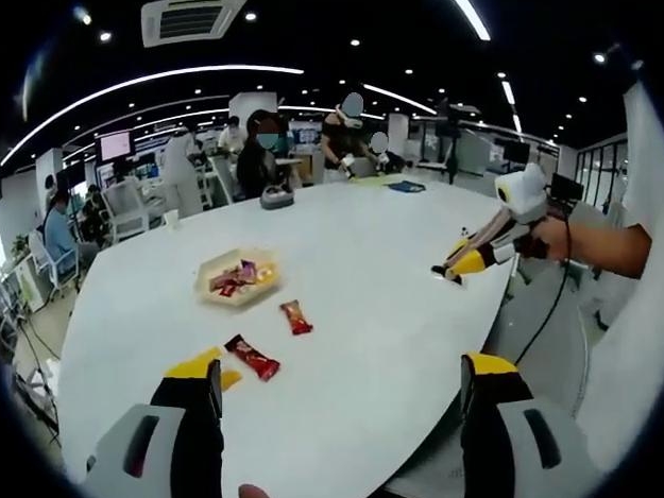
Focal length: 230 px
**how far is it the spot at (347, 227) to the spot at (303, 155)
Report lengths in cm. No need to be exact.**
434

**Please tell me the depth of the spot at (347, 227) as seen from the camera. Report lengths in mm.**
769

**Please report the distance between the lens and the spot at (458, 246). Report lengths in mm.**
318

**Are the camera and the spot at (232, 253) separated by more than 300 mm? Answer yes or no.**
yes

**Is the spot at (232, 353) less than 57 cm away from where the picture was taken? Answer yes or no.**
yes

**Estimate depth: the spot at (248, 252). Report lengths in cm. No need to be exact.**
57

